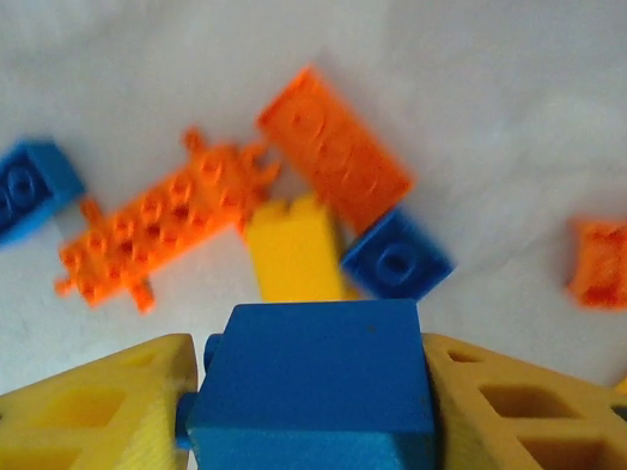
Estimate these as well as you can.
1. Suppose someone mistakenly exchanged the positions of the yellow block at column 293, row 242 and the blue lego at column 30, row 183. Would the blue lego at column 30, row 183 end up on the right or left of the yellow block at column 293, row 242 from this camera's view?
right
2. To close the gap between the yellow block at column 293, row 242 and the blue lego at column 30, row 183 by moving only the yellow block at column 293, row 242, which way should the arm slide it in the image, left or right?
left
